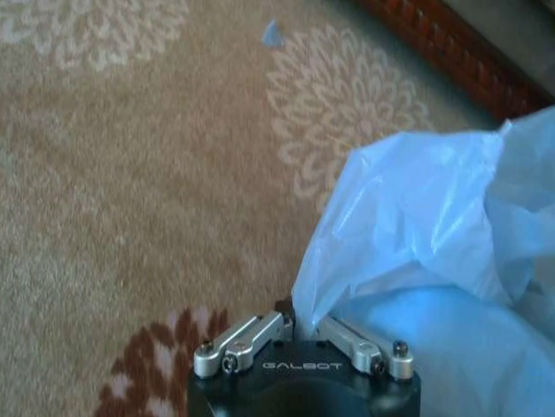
Relative to the camera, point (280, 24) sits at a depth of 0.63m.
Of point (89, 296) and point (102, 28), the one farther from the camera is point (102, 28).
The depth of point (160, 72) is 0.48m.
Out of point (438, 92) and point (48, 212), the one further from the camera is point (438, 92).
Relative to the camera, point (388, 56) sits at a depth of 0.73m.
The actual distance between point (48, 212) and point (89, 296) is close to 0.10m.
Going straight from point (102, 28) to point (438, 92) covers 0.76m.
